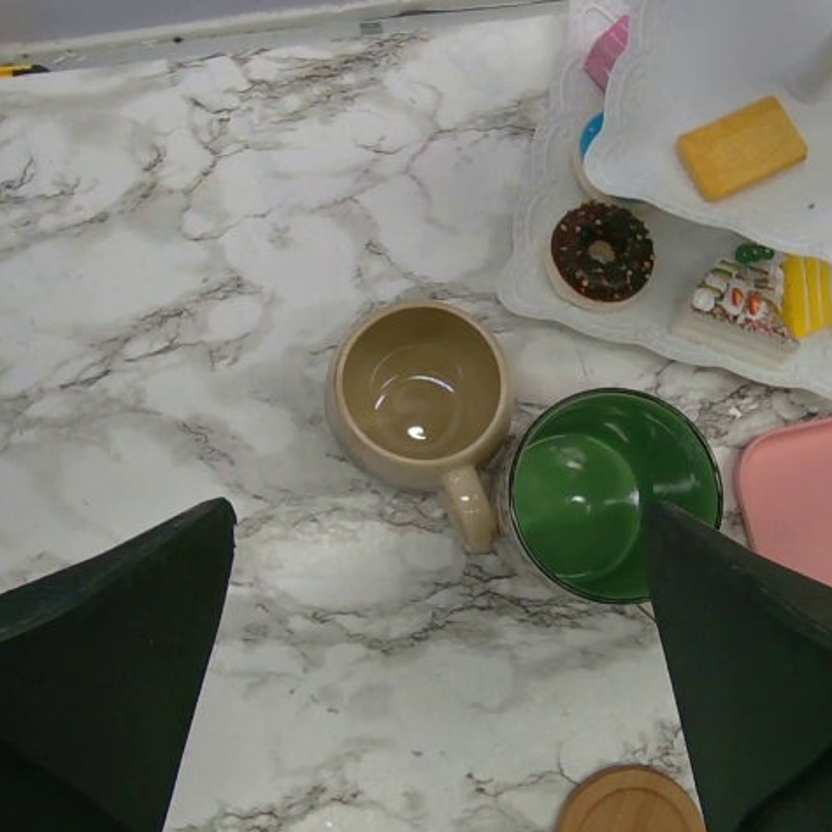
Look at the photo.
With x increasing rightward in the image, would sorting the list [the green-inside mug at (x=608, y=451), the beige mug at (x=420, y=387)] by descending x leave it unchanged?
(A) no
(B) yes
(B)
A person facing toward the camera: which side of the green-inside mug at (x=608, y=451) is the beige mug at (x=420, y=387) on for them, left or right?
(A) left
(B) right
(B)
